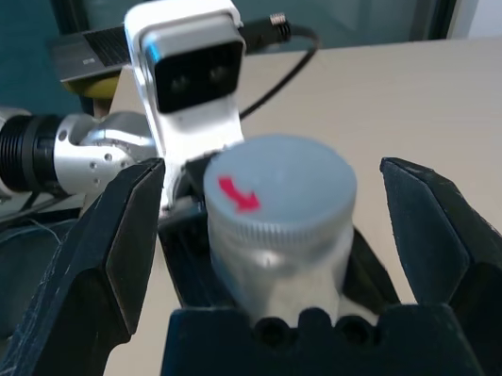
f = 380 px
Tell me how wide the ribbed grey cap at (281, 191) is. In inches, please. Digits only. 2.1
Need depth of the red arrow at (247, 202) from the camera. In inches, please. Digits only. 5.0
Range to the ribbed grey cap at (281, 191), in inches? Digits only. 5.1
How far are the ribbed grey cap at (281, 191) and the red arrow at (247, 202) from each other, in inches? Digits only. 0.5
